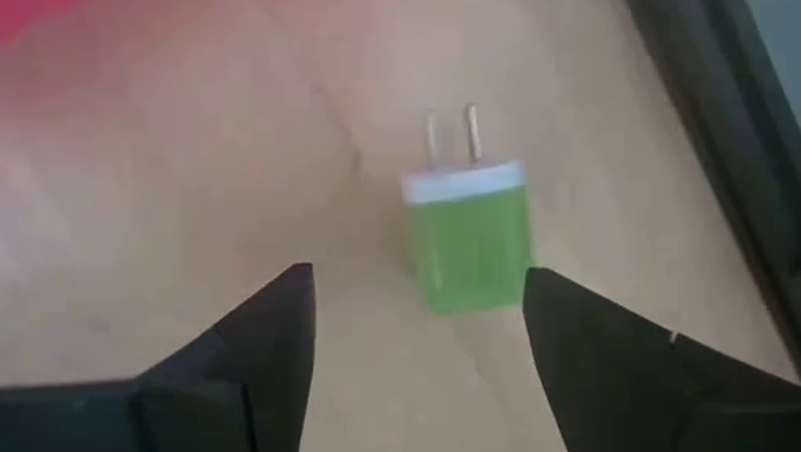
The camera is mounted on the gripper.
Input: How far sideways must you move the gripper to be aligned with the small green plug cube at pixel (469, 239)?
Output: 15 millimeters right
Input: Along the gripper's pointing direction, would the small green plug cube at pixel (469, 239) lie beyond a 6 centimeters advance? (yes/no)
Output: No
